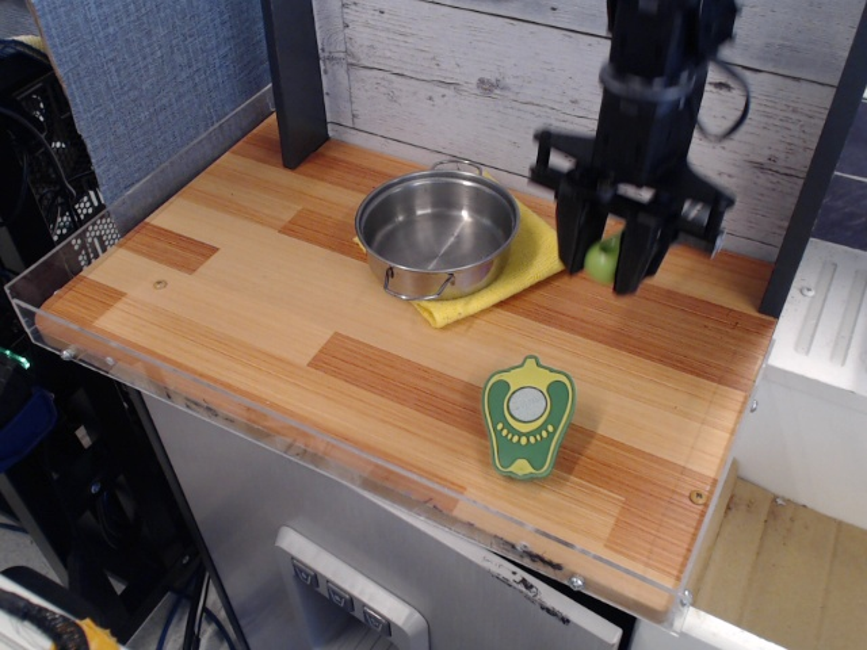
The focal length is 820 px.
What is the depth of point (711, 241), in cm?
37.5
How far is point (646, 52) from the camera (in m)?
0.342
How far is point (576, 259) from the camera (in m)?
0.426
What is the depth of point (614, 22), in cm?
35.6
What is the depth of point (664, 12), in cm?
32.9
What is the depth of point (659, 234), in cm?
38.3
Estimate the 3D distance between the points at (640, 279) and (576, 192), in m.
0.053
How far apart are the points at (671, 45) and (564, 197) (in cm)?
9.3
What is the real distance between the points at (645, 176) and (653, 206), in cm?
1.7
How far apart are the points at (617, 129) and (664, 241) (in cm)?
6.0
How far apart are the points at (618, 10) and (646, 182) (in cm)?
7.7
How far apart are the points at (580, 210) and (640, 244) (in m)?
0.034
